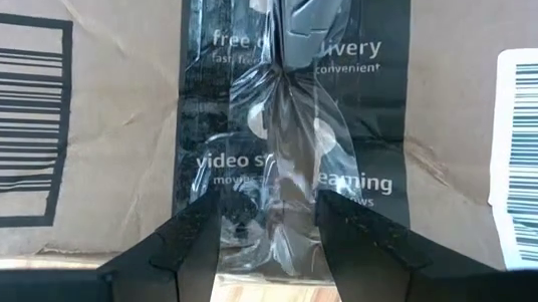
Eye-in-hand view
need to line up on the white barcode label near (525, 198), how much each way
Right 8.1 centimetres, then up 0.6 centimetres

